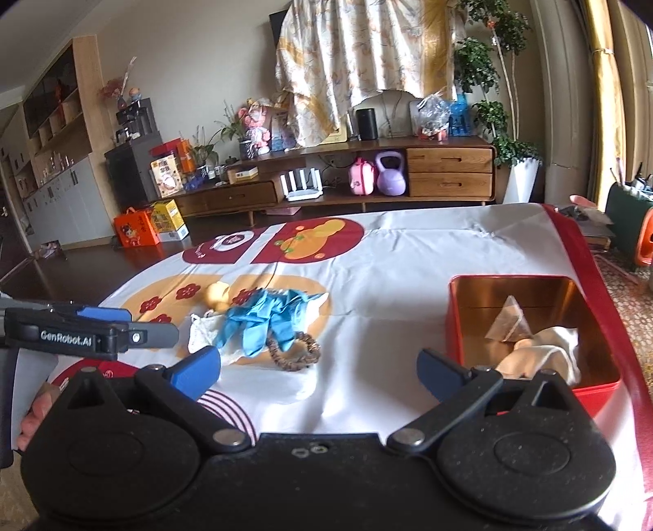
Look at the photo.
[request] Work out which of the surface at x=266, y=240 and the surface at x=324, y=203 is closer to the camera.
[A] the surface at x=266, y=240
[B] the surface at x=324, y=203
[reply] [A]
[request] I'm trying to figure out if the surface at x=256, y=123 or the surface at x=462, y=150 is closer to the camera. Which?
[A] the surface at x=256, y=123
[B] the surface at x=462, y=150
[reply] [B]
[request] How far is the surface at x=491, y=96 located from the surface at x=266, y=240?
[A] 5.29 m
[B] 2.95 m
[C] 1.65 m
[D] 0.92 m
[reply] [C]
